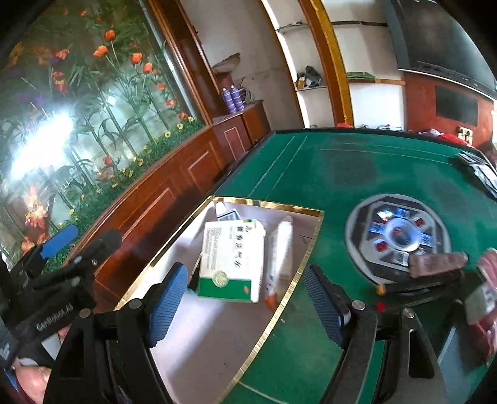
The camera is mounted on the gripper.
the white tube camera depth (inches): 9
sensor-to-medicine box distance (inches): 9
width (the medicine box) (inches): 3
